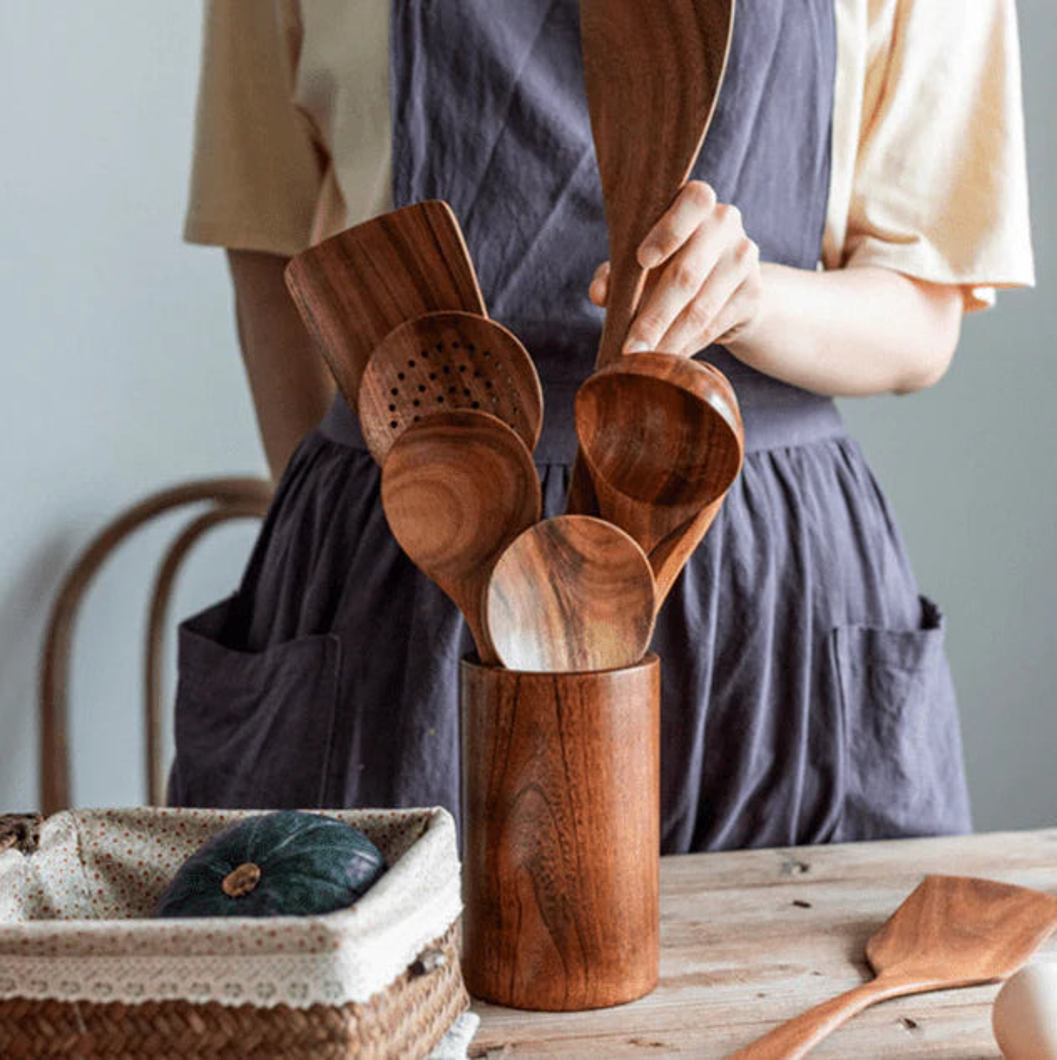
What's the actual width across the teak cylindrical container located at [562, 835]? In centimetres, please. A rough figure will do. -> ~10 cm
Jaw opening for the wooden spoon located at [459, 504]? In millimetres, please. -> ~81 mm
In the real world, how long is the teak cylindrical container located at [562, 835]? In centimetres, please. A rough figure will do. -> ~17 cm
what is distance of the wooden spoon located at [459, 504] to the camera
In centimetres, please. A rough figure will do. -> ~115 cm
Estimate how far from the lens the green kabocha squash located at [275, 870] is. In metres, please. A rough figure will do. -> ~1.03 m
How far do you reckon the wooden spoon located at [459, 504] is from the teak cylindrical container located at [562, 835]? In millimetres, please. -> ~180 mm
